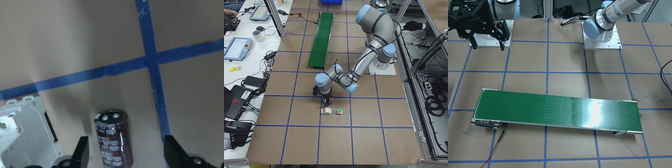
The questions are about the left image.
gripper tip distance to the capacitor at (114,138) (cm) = 3
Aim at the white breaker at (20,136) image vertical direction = up
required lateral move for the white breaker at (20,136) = left
